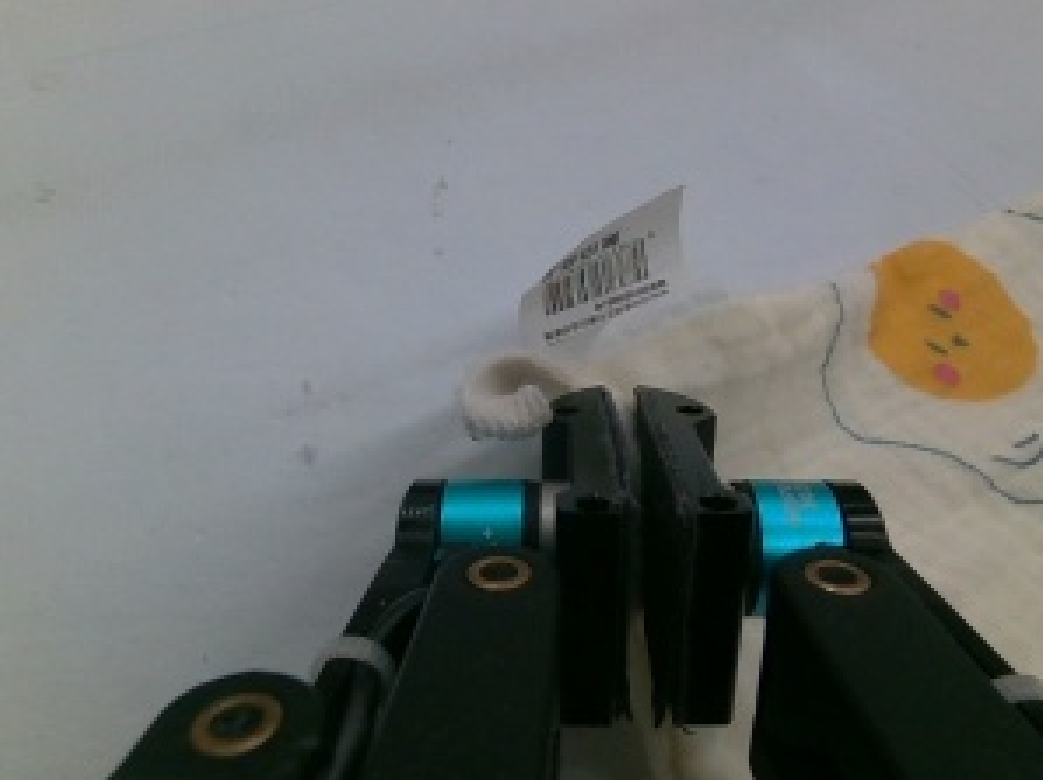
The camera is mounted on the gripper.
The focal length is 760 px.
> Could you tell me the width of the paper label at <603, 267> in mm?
12mm
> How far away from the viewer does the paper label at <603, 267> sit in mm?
115mm
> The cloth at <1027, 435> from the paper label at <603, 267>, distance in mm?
83mm
